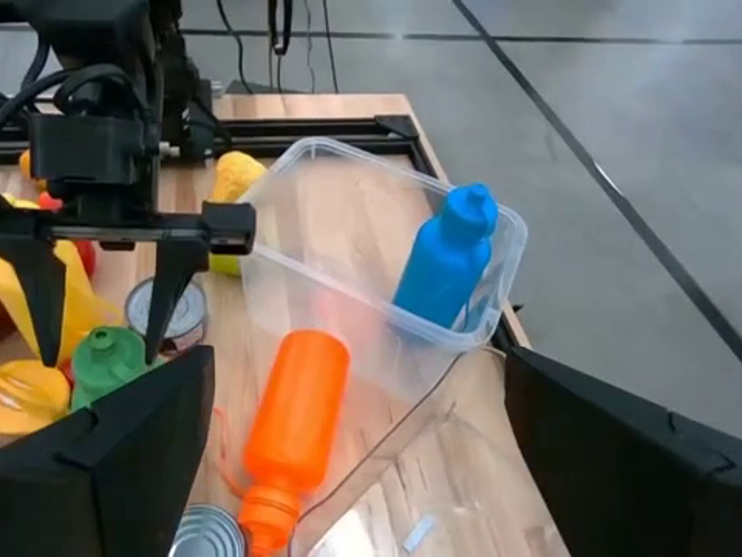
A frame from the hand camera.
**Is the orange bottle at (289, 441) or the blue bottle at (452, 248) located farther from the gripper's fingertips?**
the blue bottle

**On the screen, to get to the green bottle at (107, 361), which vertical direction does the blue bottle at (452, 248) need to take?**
down

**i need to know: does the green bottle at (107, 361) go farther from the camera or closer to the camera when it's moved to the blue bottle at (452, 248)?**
farther

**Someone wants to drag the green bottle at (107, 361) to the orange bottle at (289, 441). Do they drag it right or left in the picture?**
right

